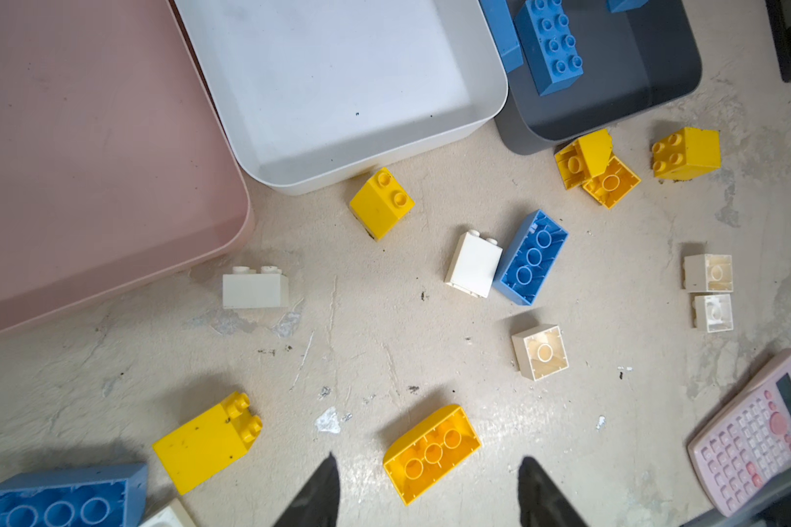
(1) Rotate the picture so its left edge becomes the top. Is the pink calculator now below or above the blue lego seen at (43, 510)?
Solution: below
(2) If the photo is flipped horizontally, on which side of the blue lego seen at (43, 510) would the blue brick seen at (549, 43) appear: right or left?
Solution: left
(3) From the viewpoint of someone standing in front of the camera but facing toward the lens, on which side, right or left, does the blue brick seen at (549, 43) sit relative to the pink calculator?
Solution: right
(4) Would the pink calculator need a longer hook than the blue lego seen at (43, 510) to pull it in to the camera?
Solution: yes
